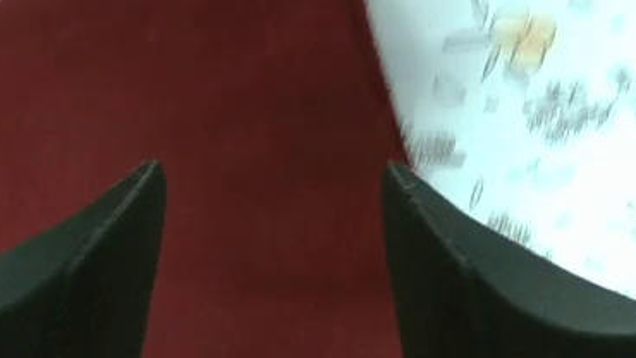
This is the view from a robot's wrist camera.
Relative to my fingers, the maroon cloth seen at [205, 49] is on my left.
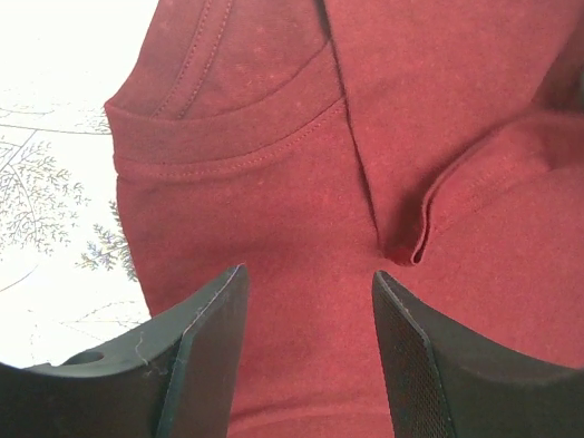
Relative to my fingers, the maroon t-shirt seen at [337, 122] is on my right.
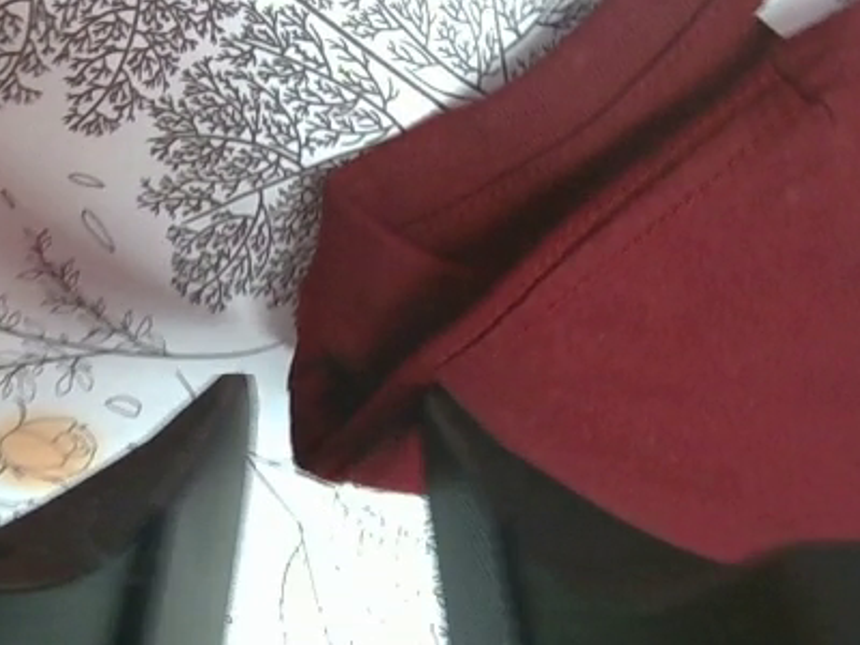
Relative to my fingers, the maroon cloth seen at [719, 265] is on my right.
